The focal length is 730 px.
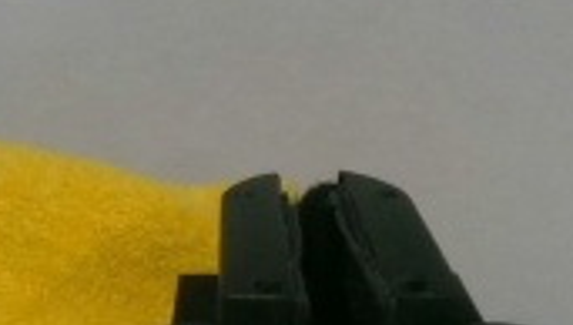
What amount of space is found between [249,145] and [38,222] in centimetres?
7.4

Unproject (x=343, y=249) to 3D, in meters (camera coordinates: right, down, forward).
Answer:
(0.006, 0.010, 0.085)

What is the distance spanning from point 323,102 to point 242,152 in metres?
0.030

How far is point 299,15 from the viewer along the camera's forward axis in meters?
0.225

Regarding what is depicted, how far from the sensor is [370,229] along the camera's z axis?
85 millimetres

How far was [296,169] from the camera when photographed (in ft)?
0.624

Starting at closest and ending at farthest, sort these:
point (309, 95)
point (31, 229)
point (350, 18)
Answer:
point (31, 229)
point (309, 95)
point (350, 18)

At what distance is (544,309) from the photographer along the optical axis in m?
0.178

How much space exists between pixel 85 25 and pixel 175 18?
0.026 metres

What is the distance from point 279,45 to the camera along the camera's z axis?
0.216m

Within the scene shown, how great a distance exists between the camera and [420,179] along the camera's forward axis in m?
0.195

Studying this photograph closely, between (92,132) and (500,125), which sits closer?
(92,132)

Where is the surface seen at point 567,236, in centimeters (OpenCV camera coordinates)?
(7.2, 1.9, 19.2)

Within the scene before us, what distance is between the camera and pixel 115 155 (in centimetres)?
18.3

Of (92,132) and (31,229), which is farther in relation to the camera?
(92,132)

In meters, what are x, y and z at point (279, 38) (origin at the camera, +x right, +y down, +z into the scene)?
(-0.002, -0.037, 0.218)

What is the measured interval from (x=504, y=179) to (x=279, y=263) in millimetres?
134

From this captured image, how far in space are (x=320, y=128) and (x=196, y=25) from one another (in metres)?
0.050

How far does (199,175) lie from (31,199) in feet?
0.192

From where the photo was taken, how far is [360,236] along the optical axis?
8.5cm

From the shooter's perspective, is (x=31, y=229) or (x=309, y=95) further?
(x=309, y=95)

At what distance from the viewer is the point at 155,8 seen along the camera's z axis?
217mm

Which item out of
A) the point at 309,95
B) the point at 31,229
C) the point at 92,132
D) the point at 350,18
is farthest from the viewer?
the point at 350,18
